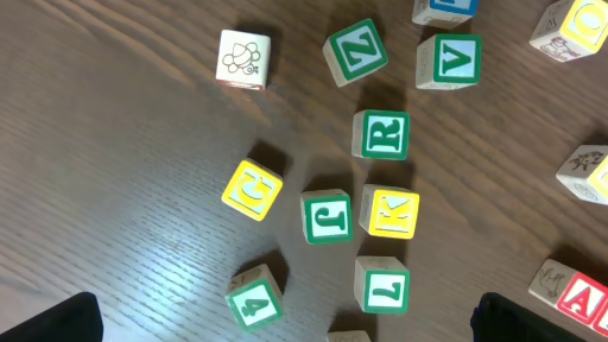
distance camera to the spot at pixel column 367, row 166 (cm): 27.9
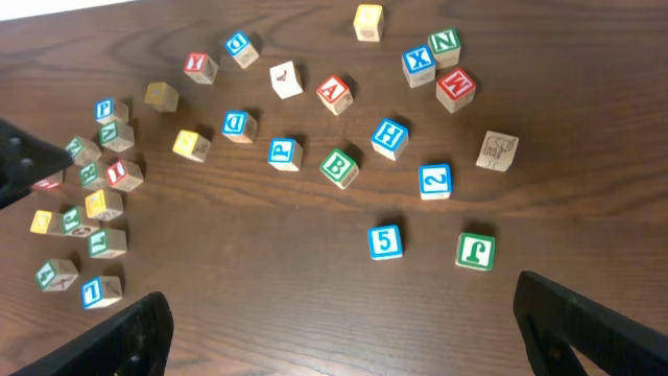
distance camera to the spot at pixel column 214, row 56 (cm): 49.7
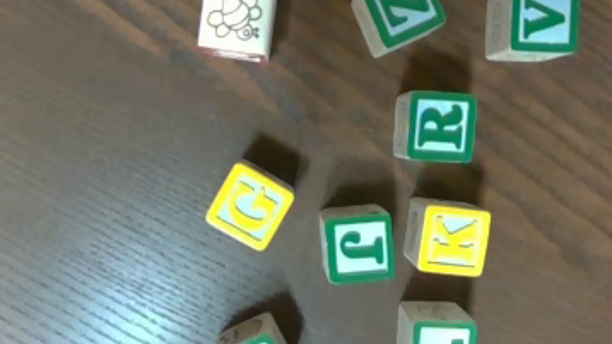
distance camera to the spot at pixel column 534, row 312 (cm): 28.5
